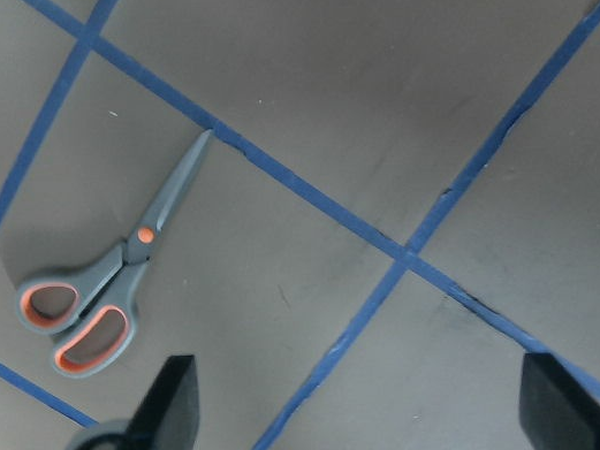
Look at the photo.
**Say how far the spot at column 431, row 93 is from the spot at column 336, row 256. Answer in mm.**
118 mm

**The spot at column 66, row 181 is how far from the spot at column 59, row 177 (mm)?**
5 mm

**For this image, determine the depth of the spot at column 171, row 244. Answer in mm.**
361 mm

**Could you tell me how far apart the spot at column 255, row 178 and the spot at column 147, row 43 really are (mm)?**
103 mm

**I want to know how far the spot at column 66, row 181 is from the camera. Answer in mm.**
355 mm

